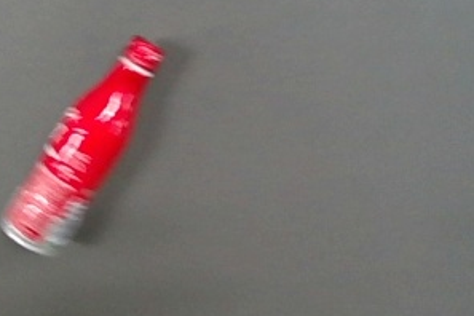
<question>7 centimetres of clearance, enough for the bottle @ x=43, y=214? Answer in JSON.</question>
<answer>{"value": true}</answer>
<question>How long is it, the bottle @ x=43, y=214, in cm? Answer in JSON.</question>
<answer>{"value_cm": 19.1}</answer>
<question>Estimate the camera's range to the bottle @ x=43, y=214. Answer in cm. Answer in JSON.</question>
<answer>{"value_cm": 47.6}</answer>
